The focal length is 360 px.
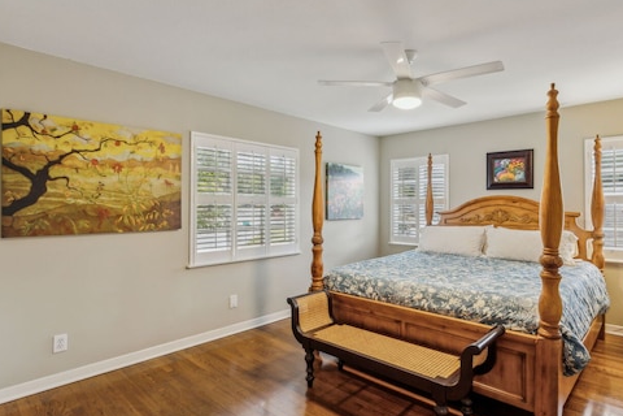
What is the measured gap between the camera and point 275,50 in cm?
274

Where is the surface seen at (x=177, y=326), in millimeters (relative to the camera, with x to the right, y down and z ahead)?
(-1293, 1164, 3654)

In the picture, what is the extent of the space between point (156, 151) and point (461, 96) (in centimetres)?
307

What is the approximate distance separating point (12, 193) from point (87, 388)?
1557 millimetres

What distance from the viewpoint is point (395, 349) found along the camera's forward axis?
8.06ft

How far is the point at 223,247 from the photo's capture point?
3988 millimetres

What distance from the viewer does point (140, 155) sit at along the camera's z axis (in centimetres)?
340

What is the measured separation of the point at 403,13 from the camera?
2.12m

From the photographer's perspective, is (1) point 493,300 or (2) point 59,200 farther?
(2) point 59,200

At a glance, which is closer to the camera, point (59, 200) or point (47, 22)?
point (47, 22)

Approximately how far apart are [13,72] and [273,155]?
2.35 metres

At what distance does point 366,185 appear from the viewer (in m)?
5.69

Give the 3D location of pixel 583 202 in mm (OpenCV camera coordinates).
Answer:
(3081, -67, 3769)

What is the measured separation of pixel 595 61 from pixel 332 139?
3.16 meters

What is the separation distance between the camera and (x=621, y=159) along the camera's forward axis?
3.51 meters

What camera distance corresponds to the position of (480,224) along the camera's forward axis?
430 cm

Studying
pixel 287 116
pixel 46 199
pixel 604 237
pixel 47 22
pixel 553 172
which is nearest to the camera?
pixel 553 172

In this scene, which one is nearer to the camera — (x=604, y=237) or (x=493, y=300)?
(x=493, y=300)

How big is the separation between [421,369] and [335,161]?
3484 mm

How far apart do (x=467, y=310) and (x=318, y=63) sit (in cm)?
220

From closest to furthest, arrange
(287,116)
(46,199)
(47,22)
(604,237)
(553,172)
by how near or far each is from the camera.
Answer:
(553,172) < (47,22) < (46,199) < (604,237) < (287,116)

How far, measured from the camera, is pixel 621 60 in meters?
2.61

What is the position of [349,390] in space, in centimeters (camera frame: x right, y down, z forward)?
(30, 138, 268)
